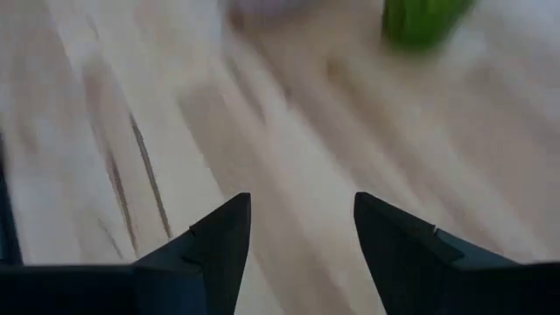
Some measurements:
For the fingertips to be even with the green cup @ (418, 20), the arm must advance 0.154 meters.
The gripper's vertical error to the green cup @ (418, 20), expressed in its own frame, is 0.080 meters up.
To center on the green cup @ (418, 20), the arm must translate right.
